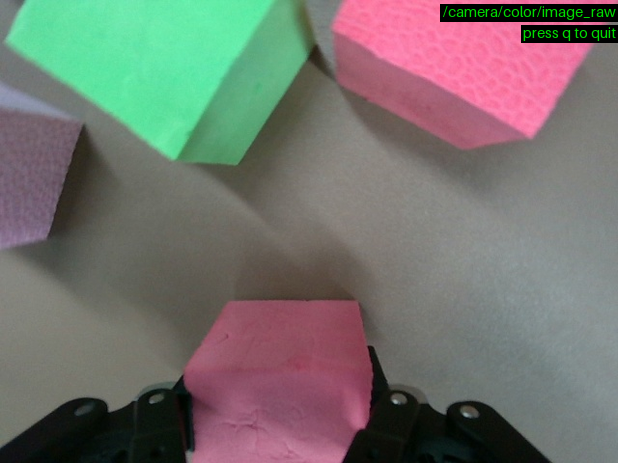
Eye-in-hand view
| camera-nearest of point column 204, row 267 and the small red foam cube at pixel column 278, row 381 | The small red foam cube at pixel column 278, row 381. |
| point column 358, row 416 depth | 11.4 cm. |
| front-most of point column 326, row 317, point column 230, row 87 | Point column 230, row 87. |
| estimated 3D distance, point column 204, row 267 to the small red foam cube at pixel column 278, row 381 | 7.8 cm. |
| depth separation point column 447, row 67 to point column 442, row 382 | 7.8 cm. |
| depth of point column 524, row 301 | 16.3 cm. |
